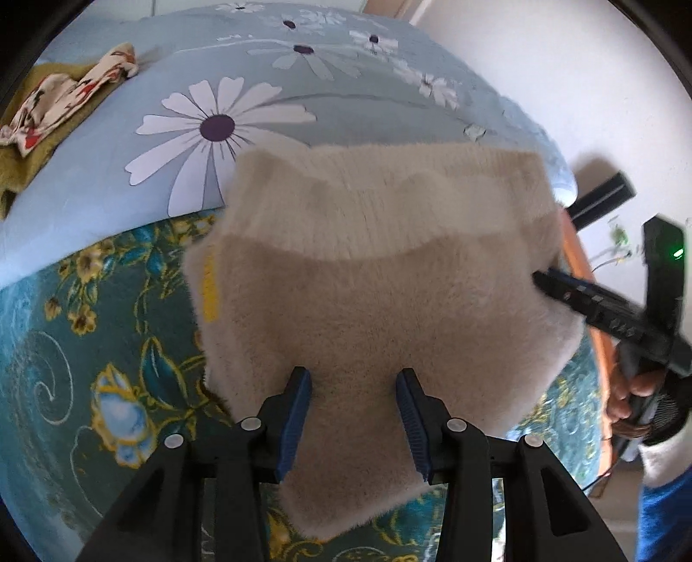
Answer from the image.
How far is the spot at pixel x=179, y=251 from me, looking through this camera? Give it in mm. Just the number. 196
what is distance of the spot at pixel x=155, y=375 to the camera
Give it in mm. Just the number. 164
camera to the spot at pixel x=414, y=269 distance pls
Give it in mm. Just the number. 149
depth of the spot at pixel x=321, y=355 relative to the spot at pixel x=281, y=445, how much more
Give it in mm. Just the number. 57
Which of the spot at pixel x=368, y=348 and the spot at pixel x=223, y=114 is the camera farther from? spot at pixel x=223, y=114
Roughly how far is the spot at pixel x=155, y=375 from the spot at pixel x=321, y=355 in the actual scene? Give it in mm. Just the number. 150
